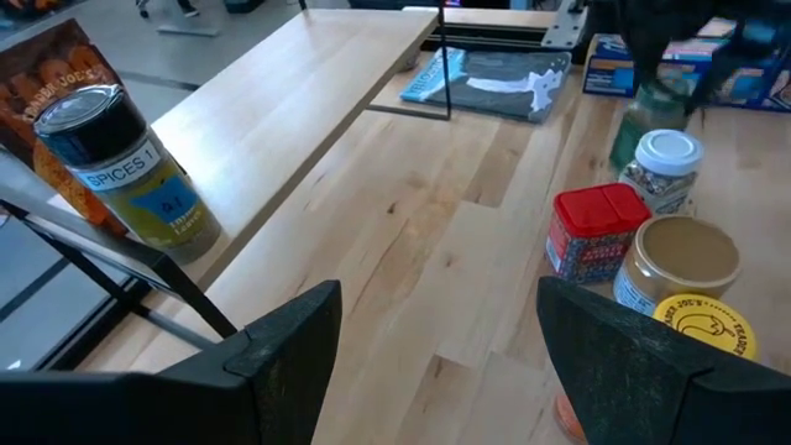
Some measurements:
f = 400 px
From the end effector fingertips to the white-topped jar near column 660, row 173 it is 29.1 cm.
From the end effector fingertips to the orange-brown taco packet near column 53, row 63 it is 27.2 cm.
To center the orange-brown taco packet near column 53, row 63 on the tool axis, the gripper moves 21.4 cm left and 6.5 cm up.
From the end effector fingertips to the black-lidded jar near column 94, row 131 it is 18.3 cm.
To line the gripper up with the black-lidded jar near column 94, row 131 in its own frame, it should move 15.4 cm left and 3.3 cm up.
